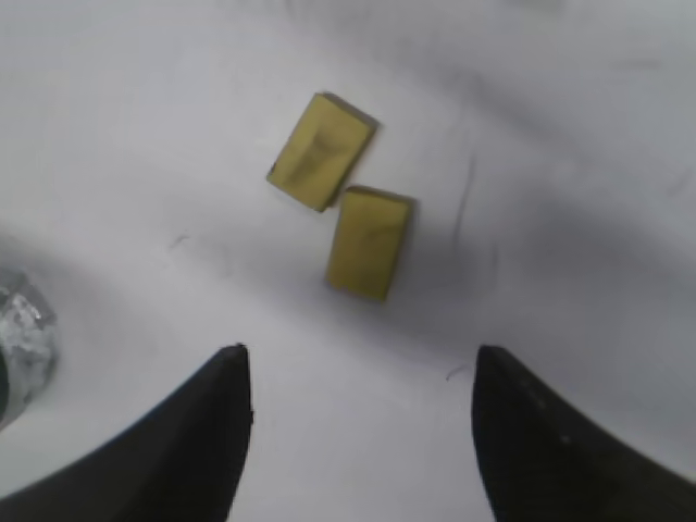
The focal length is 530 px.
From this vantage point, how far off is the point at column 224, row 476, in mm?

101 mm.

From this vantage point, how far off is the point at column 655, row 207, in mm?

166 mm.

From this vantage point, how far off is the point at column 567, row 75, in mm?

161 mm.

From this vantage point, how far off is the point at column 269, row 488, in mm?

201 mm.

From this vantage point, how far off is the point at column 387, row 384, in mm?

187 mm.

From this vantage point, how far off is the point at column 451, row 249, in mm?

175 mm.

